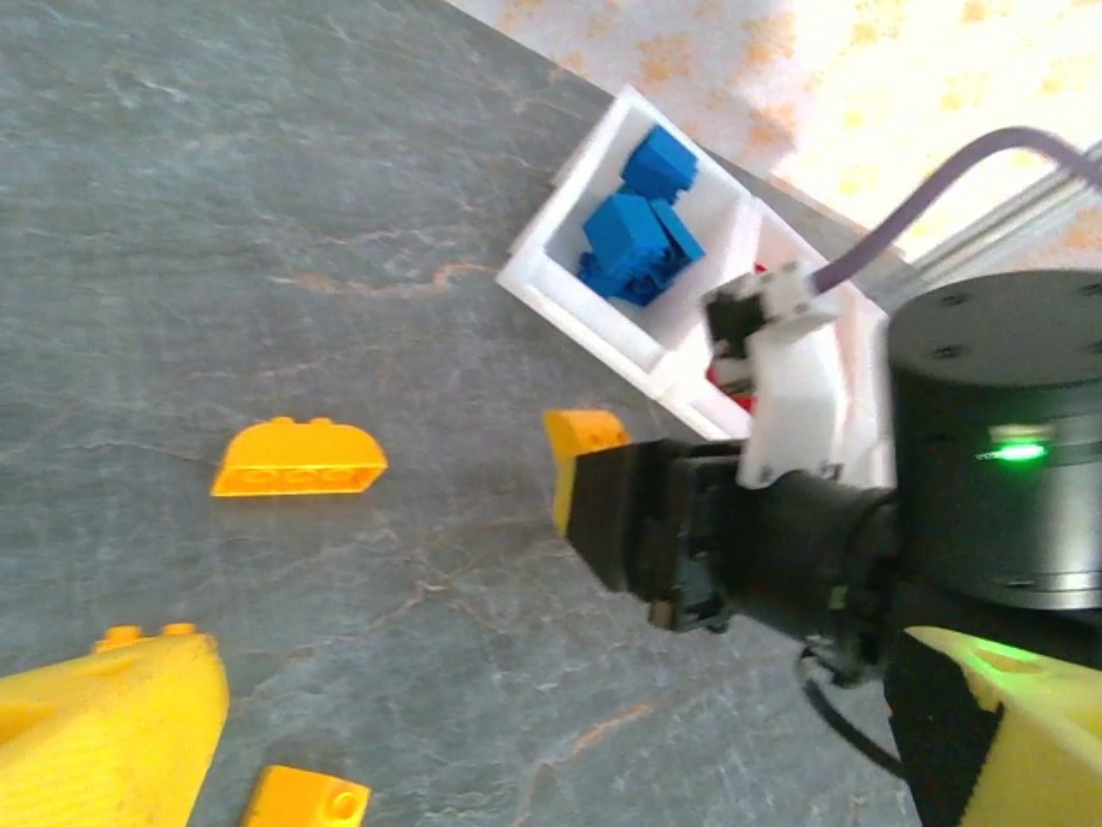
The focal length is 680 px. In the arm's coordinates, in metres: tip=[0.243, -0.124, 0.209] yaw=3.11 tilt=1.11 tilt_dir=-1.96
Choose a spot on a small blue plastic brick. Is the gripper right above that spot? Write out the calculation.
Small blue plastic brick: pixel (660, 167)
Going straight down, the gripper lands at: (234, 761)
Offset right in the image ≈ 0.176 m
Offset up in the image ≈ 0.355 m
Image right, in the arm's axes = (cos(yaw), sin(yaw)) = (cos(3.11), sin(3.11)) = (-1.000, 0.032)
Image up, in the arm's axes = (-sin(yaw), cos(yaw)) = (-0.032, -1.000)
Move = offset right × image right + offset up × image up = 0.176 × (-1.000, 0.032) + 0.355 × (-0.032, -1.000) = (-0.187, -0.349) m
Goal = tip + move = (0.243, -0.124) + (-0.187, -0.349) = (0.056, -0.473) m
Length of the move = √((-0.187)² + (-0.349)²) = 0.396 m
Lined up (within 0.02 m)? 0.396 ≥ 0.02, so no
